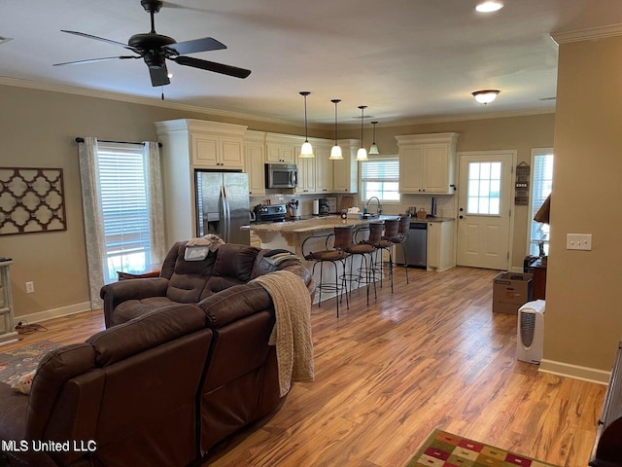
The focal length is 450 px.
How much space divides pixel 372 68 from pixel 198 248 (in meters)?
2.35

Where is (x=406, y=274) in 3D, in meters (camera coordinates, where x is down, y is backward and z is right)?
(0.65, -7.20, 1.52)

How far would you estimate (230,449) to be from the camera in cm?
262

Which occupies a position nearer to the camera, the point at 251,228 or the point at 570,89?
the point at 570,89

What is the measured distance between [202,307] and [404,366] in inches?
83.5

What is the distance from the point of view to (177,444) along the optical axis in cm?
225

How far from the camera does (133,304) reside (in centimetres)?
391

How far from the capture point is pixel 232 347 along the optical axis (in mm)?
2422

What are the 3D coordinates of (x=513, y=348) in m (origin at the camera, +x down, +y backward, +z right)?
(1.06, -4.17, 1.86)

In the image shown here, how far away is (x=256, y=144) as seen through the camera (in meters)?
7.18

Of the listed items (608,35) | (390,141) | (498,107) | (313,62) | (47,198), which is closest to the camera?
(608,35)

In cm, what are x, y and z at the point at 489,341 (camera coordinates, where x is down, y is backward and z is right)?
(103, -438, 172)

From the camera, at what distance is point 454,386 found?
11.2 ft

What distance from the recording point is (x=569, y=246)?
3467mm

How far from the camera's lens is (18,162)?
15.8 ft

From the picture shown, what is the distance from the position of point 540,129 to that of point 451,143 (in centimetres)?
135

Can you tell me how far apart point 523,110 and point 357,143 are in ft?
9.76

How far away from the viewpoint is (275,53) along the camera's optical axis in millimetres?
3779

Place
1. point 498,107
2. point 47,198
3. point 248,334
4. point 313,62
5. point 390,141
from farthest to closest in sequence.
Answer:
point 390,141 > point 498,107 > point 47,198 > point 313,62 > point 248,334

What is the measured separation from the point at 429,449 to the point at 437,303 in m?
3.27

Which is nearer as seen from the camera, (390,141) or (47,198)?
(47,198)

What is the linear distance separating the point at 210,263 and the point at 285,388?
1756 mm

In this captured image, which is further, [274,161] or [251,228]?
[274,161]
